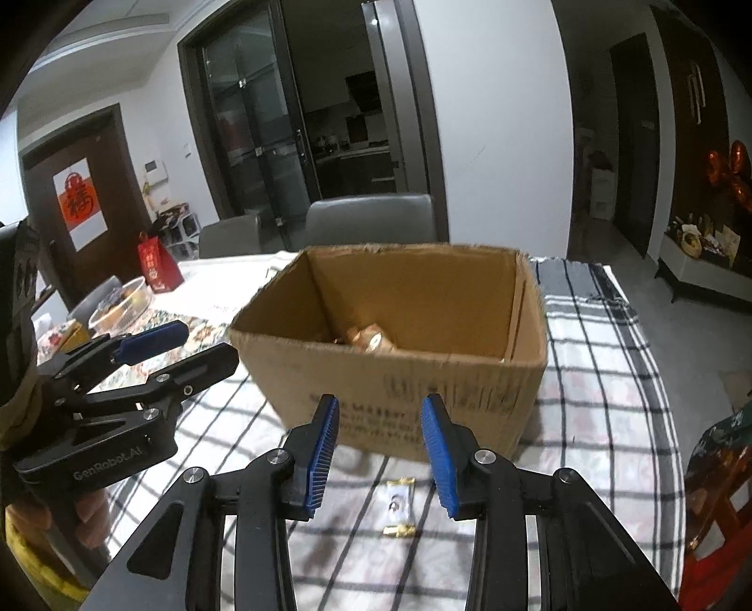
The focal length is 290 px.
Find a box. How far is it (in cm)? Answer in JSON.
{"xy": [400, 376], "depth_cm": 16.9}
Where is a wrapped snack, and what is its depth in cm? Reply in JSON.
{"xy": [398, 505], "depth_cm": 21.6}
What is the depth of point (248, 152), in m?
1.50
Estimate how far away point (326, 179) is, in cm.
330.9
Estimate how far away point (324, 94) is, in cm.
277.0
